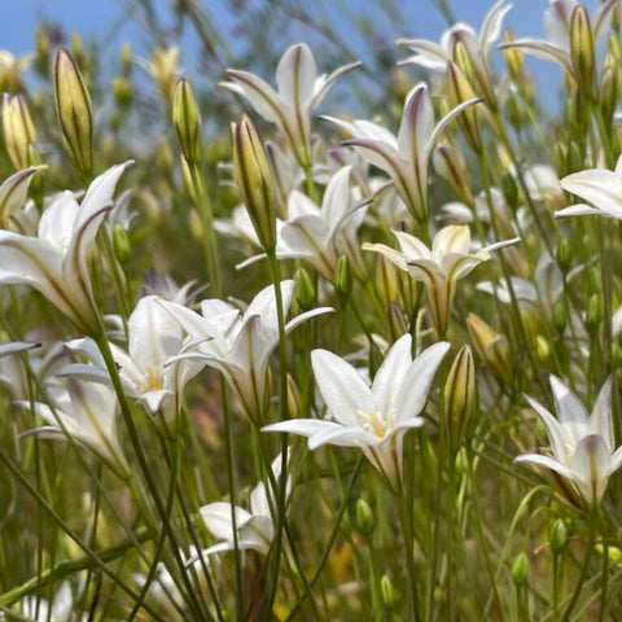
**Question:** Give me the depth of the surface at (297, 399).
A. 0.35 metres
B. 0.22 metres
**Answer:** A

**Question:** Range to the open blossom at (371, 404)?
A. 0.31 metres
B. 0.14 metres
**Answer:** A

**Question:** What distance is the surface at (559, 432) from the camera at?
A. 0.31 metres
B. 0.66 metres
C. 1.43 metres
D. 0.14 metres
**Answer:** A

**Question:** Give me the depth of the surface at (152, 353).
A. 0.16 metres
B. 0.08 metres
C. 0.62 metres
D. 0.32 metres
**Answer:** D

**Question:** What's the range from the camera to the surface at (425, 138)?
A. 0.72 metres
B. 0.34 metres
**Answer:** B

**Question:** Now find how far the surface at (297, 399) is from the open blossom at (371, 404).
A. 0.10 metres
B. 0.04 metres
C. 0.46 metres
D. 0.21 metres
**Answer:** B

